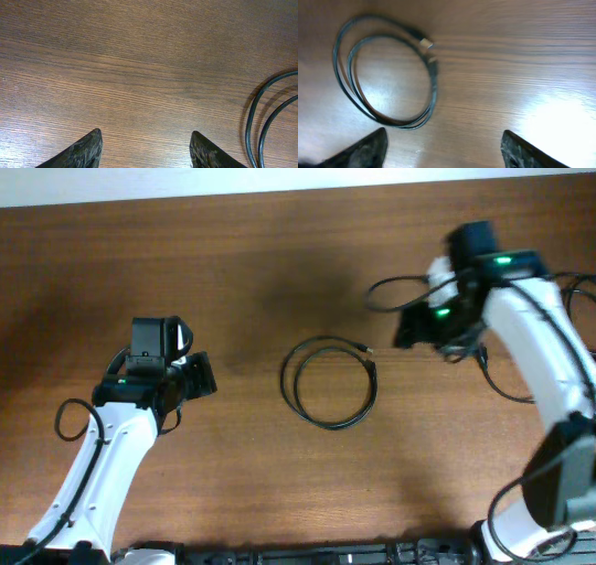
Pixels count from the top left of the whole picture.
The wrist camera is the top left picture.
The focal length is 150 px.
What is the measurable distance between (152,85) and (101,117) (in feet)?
0.24

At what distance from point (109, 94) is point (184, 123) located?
10.2 cm

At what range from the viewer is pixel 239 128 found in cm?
20.7

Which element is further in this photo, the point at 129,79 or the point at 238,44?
the point at 238,44

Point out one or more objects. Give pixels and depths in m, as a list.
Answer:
- coil (250,123): 0.204 m

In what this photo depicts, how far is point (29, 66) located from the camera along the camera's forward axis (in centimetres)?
16.9

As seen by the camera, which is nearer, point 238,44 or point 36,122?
point 36,122

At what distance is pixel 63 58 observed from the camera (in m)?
0.17

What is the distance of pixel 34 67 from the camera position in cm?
17.0

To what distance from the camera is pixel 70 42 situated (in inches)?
6.90

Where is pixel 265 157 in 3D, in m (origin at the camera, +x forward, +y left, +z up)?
(0.213, -0.165, -0.104)

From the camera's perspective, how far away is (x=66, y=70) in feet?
0.57

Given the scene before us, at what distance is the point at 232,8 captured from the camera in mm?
204

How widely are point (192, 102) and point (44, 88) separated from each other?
0.588ft

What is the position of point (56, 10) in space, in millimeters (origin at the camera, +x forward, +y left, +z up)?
(173, 107, 85)

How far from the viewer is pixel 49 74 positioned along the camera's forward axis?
0.17m

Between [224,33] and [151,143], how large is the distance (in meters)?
0.17
